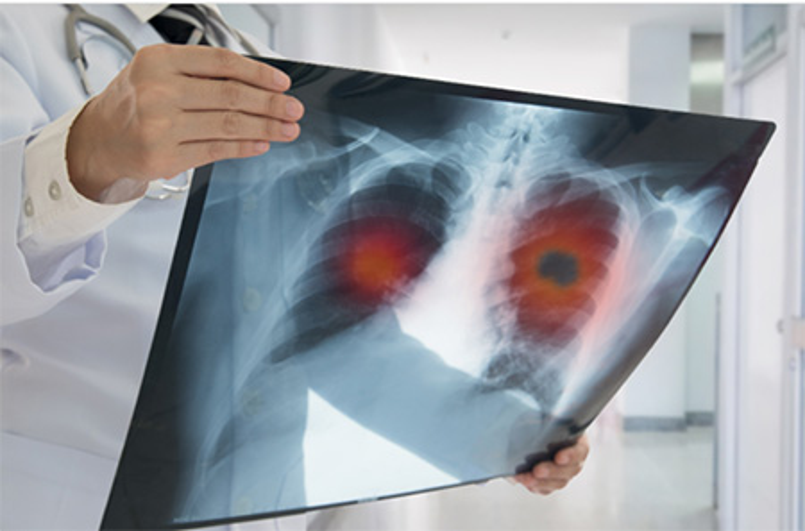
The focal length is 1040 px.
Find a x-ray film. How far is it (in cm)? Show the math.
Location: (415, 295)
Endpoints: (120, 462), (770, 124)
Span in pixels = √((770 - 120)² + (462 - 124)²) = 733 px
True span ≈ 46.0 cm
Distance from the camera = focal length · true span / span in pixels = 1040 · 46.0 / 733 = 65.3 cm
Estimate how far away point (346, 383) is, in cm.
65.9
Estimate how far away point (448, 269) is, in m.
0.664
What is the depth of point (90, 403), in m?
0.829
